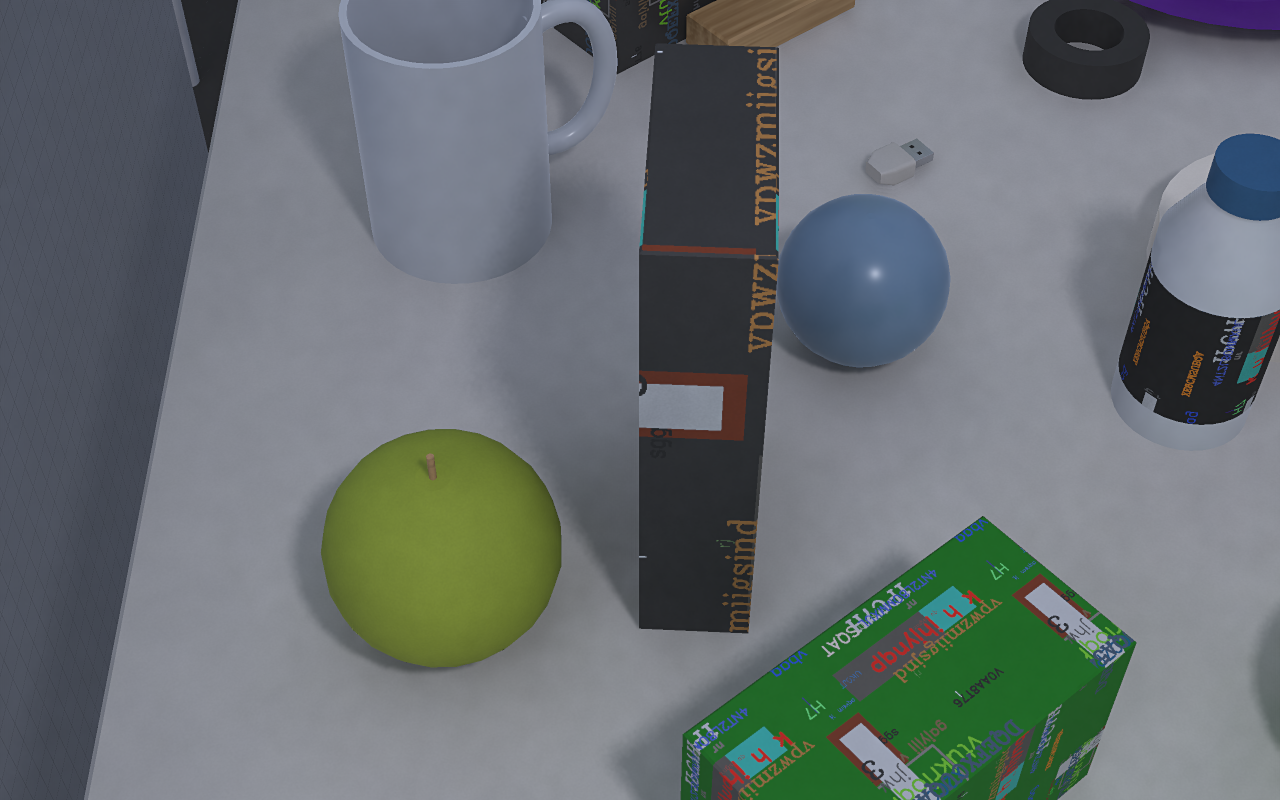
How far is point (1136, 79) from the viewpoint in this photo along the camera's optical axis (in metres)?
0.803

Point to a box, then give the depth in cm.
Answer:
(705, 330), 48.9 cm

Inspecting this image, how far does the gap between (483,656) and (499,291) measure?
196mm

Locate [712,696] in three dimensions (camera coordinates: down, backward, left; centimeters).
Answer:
(10.0, -58.3, -2.4)

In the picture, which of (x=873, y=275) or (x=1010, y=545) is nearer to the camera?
(x=1010, y=545)

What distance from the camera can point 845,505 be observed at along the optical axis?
63.8 cm

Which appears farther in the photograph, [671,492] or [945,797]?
[671,492]

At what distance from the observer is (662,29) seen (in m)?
0.812

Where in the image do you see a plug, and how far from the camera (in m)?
[897, 162], 0.753 m

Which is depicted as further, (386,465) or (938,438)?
(938,438)

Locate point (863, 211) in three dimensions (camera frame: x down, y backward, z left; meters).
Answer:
(-0.070, -0.647, -0.083)

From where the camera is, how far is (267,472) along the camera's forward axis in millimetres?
649

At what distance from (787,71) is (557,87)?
0.354 ft

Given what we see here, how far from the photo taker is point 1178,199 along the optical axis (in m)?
0.715

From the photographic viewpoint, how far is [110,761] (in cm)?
56.7

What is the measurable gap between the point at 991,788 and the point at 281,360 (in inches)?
13.14

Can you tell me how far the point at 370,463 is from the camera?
56.4 centimetres

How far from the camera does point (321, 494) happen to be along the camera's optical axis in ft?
2.105

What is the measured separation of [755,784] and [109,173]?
0.681 metres
